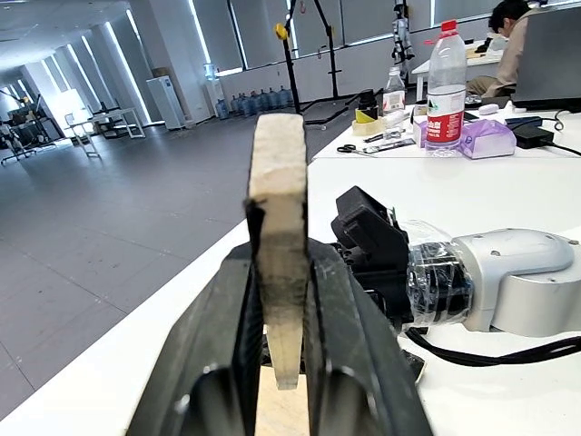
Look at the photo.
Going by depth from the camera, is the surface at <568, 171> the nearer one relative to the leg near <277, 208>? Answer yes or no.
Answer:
no
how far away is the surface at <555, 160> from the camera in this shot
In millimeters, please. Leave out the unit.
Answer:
667
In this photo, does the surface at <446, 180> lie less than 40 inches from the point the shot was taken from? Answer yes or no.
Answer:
yes
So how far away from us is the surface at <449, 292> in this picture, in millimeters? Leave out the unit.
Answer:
197
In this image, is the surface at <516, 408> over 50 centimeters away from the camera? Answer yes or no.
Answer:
no
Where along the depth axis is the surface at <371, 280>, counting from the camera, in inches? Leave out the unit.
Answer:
8
